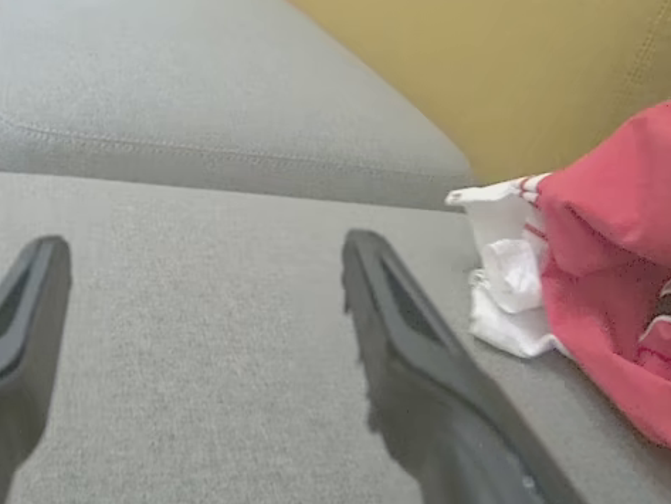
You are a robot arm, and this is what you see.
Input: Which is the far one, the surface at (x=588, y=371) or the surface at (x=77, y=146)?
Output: the surface at (x=77, y=146)
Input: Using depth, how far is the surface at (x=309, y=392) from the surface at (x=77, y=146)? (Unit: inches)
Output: 14.8 inches
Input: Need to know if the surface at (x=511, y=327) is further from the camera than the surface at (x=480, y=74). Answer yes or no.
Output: no
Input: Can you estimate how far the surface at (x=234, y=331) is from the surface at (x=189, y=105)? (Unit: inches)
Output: 15.2 inches
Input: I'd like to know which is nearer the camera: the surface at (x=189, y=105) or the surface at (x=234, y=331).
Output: the surface at (x=234, y=331)
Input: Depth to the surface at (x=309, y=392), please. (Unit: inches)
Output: 12.3 inches
